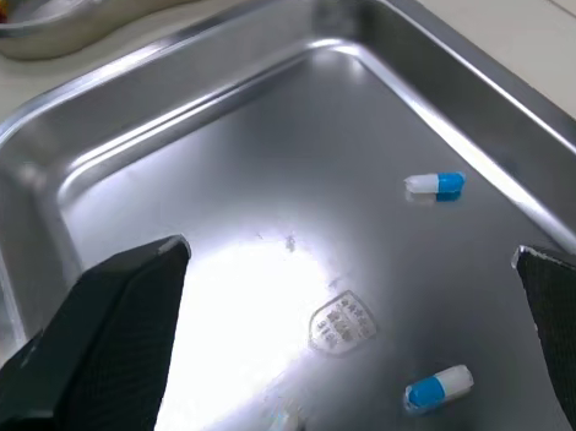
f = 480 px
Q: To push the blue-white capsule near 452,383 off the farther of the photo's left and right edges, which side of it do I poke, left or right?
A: right
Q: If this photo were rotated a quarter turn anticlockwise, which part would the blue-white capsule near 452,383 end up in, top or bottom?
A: top
